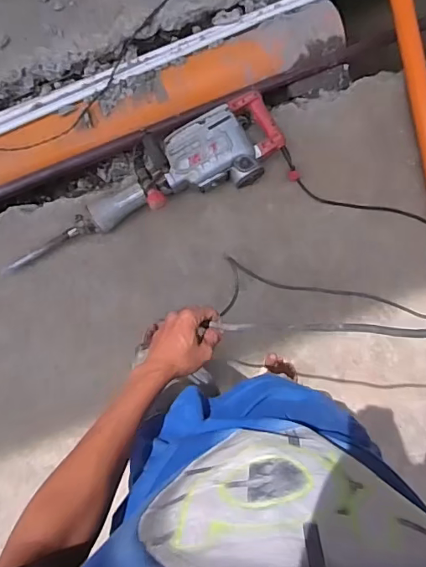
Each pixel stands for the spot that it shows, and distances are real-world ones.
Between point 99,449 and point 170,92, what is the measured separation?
1.243 m

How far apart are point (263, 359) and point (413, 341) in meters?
0.426

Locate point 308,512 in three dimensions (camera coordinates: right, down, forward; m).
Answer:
(0.062, 0.148, 0.309)

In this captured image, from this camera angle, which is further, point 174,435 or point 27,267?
point 27,267

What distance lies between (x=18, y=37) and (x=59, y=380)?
1.050 metres

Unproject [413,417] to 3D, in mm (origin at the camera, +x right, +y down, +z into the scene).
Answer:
(563, 378, 1346)

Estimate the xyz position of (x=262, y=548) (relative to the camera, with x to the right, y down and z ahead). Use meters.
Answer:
(0.028, 0.154, 0.277)

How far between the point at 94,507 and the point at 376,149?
124.9cm

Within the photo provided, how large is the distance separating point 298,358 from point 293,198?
45.9cm

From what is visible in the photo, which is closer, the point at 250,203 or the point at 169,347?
the point at 169,347

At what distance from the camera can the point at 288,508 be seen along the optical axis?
31.5 centimetres

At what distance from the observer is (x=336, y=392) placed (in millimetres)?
1362

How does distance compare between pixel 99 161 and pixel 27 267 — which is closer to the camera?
pixel 27 267

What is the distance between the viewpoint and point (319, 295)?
1.391 meters

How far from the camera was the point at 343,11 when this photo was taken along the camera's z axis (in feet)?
4.807

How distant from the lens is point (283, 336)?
4.536 ft

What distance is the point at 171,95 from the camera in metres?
1.466

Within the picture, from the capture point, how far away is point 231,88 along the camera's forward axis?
148.8 centimetres

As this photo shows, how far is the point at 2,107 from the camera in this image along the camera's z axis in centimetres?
150.9

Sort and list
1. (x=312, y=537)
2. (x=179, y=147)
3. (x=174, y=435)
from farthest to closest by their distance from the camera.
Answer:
(x=179, y=147)
(x=174, y=435)
(x=312, y=537)

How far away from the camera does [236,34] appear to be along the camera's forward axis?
1.457m

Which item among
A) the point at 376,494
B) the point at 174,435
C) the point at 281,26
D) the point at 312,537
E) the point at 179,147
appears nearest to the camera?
the point at 312,537

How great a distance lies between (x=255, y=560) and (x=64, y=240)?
1.237 metres
